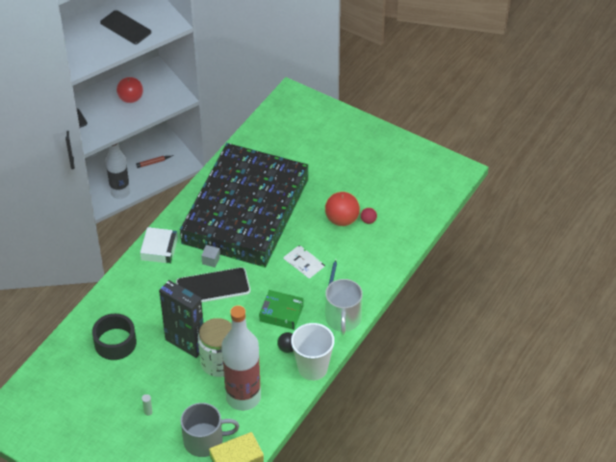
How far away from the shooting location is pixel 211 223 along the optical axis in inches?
139.45

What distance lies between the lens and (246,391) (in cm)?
322.6

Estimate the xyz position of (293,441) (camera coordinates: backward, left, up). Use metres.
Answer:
(-4.057, 0.039, -0.554)

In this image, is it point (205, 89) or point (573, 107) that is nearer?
point (205, 89)

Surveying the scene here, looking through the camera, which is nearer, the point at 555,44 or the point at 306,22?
the point at 306,22

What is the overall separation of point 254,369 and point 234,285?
0.349m

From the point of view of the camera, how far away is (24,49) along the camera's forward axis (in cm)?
369.4

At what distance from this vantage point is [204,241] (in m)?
3.535

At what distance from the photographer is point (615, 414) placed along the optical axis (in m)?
4.107

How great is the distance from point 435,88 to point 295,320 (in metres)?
1.697

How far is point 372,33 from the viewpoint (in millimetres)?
5008

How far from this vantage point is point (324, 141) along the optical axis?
12.414ft

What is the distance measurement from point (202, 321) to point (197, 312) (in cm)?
4.9

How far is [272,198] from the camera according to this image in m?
3.591

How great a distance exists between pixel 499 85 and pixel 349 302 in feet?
5.462

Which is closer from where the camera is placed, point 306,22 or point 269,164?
point 269,164

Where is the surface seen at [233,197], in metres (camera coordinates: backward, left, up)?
(-3.593, 0.174, 0.078)
